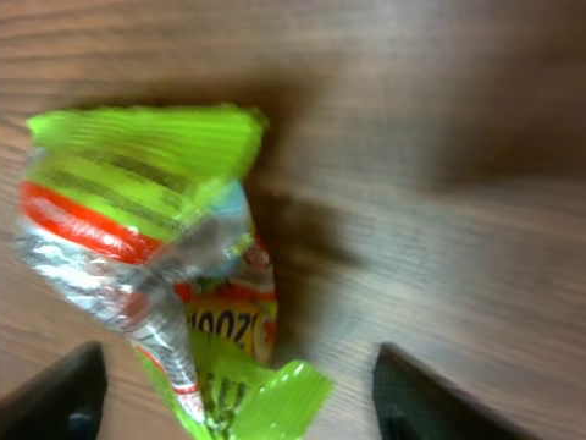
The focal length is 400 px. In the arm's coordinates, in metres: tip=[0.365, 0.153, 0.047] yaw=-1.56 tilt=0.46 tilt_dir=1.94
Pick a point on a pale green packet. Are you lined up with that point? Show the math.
Pale green packet: at (263, 401)
Where the gripper would land: (304, 240)
Gap right in the image ~ 0.005 m (measured in the arm's xy plane; from this camera angle, the point appears left of the landing spot)
Gap up in the image ~ -0.027 m
Image right, in the arm's axes = (cos(yaw), sin(yaw)) = (cos(-1.56), sin(-1.56)) = (0.011, -1.000)
Image up, in the arm's axes = (-sin(yaw), cos(yaw)) = (1.000, 0.011)
Move = gap right * image right + gap up * image up = 0.005 * (0.011, -1.000) + (-0.027) * (1.000, 0.011) = (-0.027, -0.005) m
Goal = tip + move = (0.365, 0.153) + (-0.027, -0.005) = (0.338, 0.148) m
Distance to move = sqrt((-0.027)**2 + (-0.005)**2) = 0.027 m
Lined up (within 0.02 m)? 0.027 >= 0.02, so no
